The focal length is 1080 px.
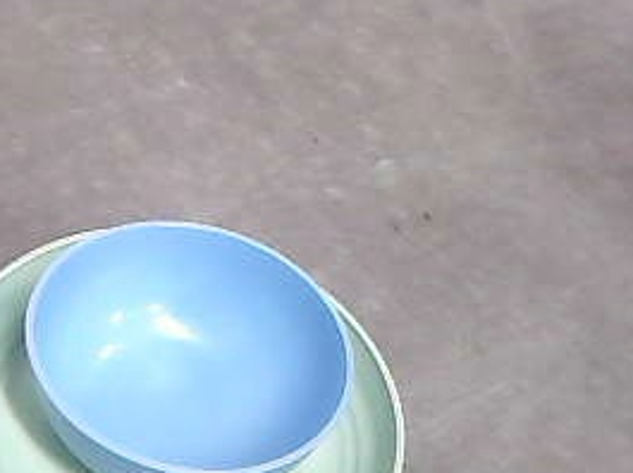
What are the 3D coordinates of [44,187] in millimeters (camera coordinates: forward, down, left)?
(561, -26, 143)

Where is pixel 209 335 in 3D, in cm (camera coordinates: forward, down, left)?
(50.4, 4.6, 5.0)

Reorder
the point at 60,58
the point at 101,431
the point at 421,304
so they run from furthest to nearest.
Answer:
the point at 60,58 > the point at 421,304 > the point at 101,431

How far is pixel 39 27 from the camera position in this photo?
660mm

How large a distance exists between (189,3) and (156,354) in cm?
31.0

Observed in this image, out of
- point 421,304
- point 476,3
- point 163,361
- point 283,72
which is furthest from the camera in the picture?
point 476,3

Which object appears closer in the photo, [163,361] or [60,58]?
[163,361]

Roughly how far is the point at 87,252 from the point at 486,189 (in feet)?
0.895

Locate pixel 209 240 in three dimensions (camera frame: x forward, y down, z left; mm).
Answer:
(502, 2, 50)

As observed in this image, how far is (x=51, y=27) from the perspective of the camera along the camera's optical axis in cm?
66.3

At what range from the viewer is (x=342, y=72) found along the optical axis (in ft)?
2.322

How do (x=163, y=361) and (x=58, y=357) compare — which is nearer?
(x=58, y=357)

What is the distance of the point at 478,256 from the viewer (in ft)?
2.001

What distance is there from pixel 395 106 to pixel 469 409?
23.5 cm

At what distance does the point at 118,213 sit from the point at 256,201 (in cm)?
7.9

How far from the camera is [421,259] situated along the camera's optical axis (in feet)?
1.954

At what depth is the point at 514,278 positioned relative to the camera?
60.4 cm

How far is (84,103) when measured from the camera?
0.619 meters

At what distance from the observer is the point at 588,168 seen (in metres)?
0.697

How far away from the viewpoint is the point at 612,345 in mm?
586

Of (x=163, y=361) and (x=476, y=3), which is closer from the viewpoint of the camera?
(x=163, y=361)

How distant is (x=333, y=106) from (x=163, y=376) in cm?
25.1

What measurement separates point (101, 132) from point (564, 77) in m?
0.333
